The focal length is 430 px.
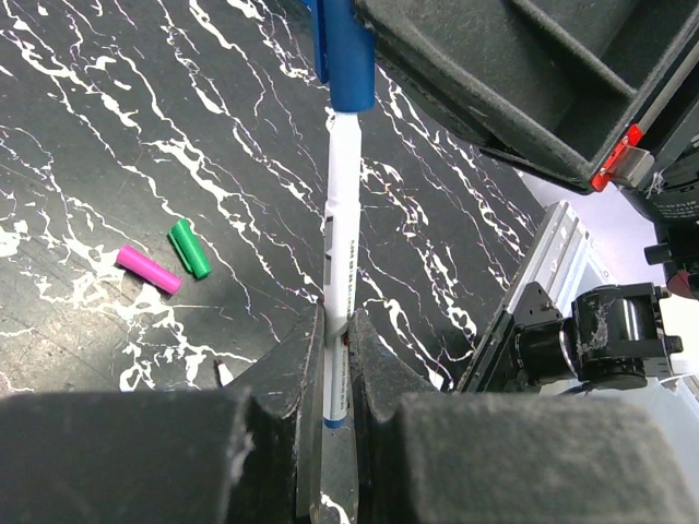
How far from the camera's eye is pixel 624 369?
0.362 meters

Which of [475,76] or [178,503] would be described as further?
[475,76]

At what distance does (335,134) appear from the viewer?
0.108 meters

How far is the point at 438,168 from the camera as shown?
1.635ft

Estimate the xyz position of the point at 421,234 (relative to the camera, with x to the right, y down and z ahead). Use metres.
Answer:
(0.082, -0.032, 0.446)

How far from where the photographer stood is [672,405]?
64.5 cm

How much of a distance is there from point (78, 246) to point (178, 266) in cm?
6.1

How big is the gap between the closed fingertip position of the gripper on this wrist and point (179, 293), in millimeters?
176

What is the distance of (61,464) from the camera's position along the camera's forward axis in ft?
0.101

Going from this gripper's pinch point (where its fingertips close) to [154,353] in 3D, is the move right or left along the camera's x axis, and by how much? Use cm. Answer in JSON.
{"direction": "left", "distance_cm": 11.6}

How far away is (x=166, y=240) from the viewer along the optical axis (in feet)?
0.967

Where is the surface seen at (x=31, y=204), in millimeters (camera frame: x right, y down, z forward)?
(-187, -36, 255)

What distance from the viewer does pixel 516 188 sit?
0.587m

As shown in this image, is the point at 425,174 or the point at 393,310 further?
the point at 425,174

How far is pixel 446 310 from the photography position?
0.431 meters

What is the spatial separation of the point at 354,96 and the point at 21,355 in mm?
237

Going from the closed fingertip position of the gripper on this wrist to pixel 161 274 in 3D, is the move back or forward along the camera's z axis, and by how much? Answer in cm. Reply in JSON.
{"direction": "forward", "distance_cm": 12.3}

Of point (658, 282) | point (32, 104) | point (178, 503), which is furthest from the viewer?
point (658, 282)

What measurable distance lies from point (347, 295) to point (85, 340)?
196mm

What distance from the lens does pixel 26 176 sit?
10.17 inches

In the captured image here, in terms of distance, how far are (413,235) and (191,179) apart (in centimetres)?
22.3

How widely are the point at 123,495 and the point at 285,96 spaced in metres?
0.410

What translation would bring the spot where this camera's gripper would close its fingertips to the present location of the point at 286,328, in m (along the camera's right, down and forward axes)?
(-0.040, 0.029, 0.176)

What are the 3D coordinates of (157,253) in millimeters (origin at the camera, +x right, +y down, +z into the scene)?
(-124, -7, 288)

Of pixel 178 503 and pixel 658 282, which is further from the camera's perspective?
pixel 658 282

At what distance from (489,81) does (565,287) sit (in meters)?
0.544

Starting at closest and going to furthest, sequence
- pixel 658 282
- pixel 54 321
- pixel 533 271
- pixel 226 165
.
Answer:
1. pixel 54 321
2. pixel 226 165
3. pixel 533 271
4. pixel 658 282
